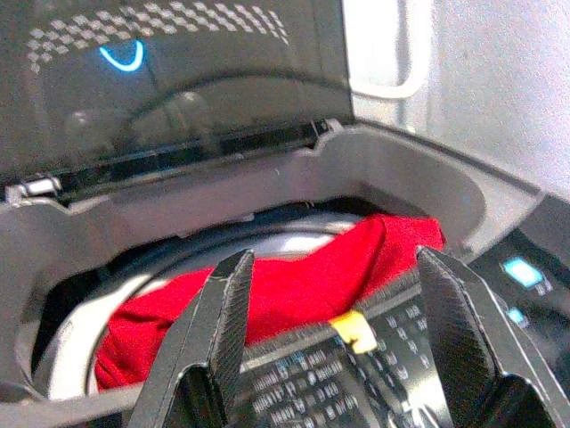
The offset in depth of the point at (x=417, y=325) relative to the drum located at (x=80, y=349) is -6.4 inches.
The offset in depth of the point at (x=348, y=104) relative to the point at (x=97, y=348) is 5.4 inches.
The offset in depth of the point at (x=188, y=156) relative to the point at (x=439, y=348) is 12.5 inches.
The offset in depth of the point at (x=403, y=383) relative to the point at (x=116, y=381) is -5.2 inches.
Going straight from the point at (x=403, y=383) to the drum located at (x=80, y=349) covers 12.2 inches.
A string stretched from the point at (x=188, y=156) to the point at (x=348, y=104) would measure 8.6 inches.
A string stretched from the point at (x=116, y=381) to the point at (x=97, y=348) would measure 2.8 inches.
